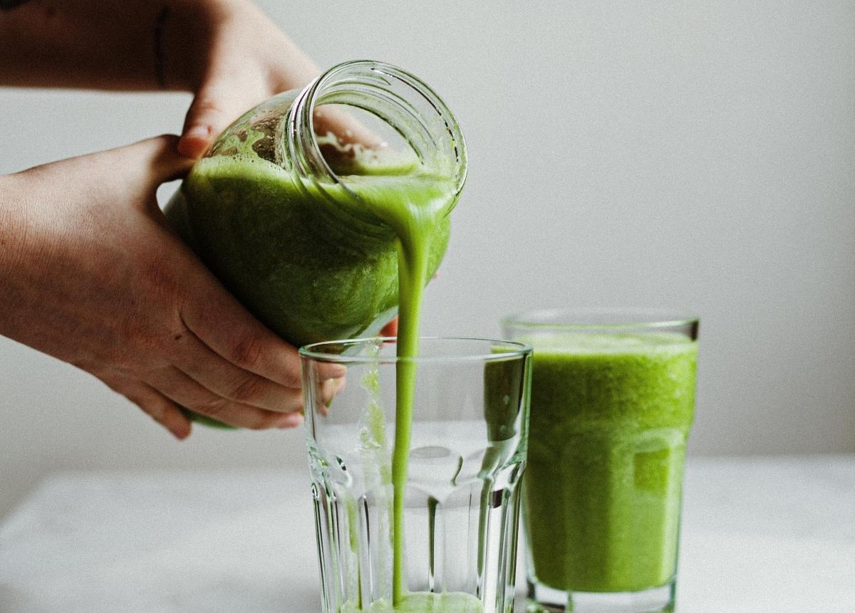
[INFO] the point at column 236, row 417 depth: 67 cm
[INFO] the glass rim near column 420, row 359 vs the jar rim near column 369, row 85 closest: the glass rim
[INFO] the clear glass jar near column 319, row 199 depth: 52 cm
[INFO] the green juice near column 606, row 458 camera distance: 59 cm
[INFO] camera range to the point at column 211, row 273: 58 cm
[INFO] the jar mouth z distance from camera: 59 cm
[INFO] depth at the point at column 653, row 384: 59 cm
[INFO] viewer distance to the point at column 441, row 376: 49 cm
